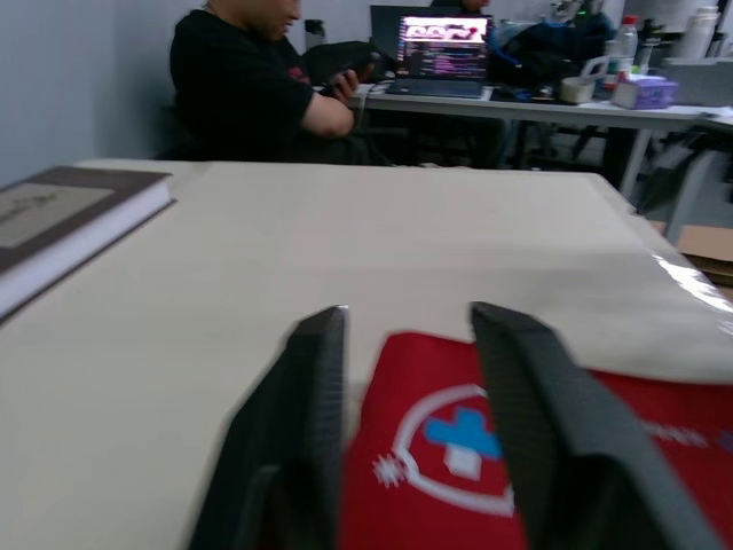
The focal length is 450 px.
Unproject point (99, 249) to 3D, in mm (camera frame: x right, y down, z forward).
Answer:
(-265, -26, 436)

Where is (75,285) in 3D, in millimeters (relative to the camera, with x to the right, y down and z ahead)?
(-261, 9, 393)

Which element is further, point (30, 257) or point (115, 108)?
point (115, 108)

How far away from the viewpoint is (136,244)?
1.501 feet

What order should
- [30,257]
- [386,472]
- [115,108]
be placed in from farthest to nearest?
1. [115,108]
2. [30,257]
3. [386,472]

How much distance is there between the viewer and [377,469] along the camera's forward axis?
22.2cm

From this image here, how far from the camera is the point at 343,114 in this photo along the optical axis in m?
1.022

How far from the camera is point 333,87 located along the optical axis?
1070 mm

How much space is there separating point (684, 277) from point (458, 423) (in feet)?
0.950

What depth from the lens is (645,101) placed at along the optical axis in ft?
3.974

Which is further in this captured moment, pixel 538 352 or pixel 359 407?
pixel 359 407

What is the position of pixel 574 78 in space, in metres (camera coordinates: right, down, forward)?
(0.603, -0.580, 1.302)

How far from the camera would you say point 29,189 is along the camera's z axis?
0.492 m

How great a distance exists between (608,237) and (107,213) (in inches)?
20.07

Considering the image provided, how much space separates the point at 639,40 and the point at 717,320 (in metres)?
1.293

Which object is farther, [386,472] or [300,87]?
[300,87]

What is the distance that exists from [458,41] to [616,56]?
493mm

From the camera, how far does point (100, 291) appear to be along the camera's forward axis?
38.5cm

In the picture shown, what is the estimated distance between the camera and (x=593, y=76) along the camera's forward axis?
1.329 meters

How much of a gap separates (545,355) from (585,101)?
1.453 meters

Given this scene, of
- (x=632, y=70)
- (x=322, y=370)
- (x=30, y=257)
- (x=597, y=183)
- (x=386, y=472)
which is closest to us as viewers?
(x=322, y=370)

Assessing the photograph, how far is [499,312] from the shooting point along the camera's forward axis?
0.308 feet

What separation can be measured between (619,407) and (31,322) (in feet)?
1.361
